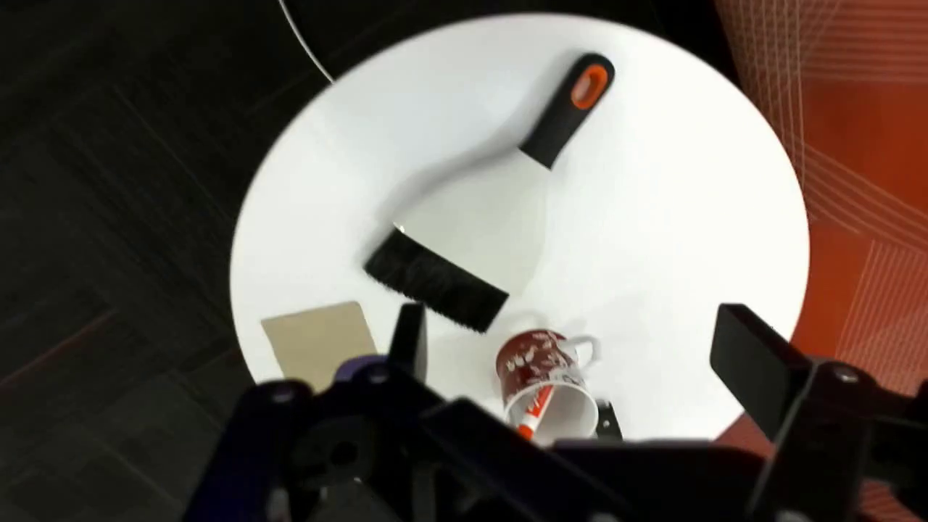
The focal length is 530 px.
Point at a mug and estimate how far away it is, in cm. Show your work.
Position in the image: (539, 361)
Edge pixels: (501, 386), (586, 388)
Apparent size = √((586 - 501)² + (388 - 386)²) = 85 px
Actual size ≈ 8.2 cm
Depth = focal length · actual size / apparent size = 530 · 8.2 / 85 = 51.1 cm
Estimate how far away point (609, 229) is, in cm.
52.4
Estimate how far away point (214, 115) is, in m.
1.200
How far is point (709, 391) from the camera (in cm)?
62.8
